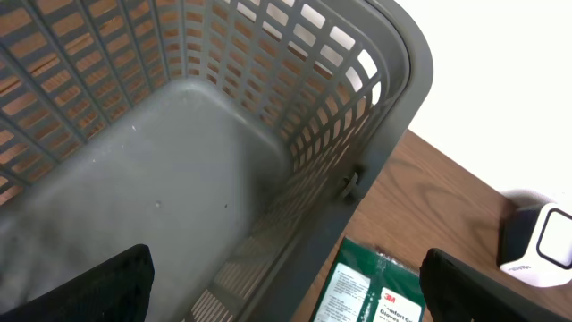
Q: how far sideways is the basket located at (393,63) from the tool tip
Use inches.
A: 3.5 inches to the right.
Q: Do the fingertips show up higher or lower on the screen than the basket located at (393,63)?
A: Lower.
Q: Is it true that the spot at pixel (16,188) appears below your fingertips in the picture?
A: No.
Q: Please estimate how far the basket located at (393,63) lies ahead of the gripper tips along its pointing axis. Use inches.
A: 7.1 inches.
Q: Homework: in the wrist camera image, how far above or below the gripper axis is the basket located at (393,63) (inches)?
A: 1.6 inches up.
